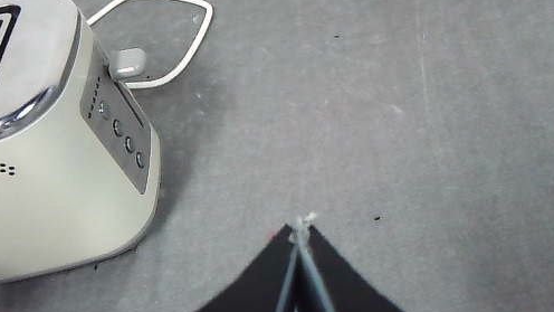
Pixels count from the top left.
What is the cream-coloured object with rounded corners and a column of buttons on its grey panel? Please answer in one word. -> Toaster
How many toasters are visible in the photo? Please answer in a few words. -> One toaster
I need to center on the toaster at (31,161). Shift left or right? -> Should be left.
How far in front of the end effector tip, along its axis, is the toaster at (31,161)? (Unit: inches) -> It's 7.3 inches.
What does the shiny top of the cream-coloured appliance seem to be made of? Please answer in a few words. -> Shiny metal
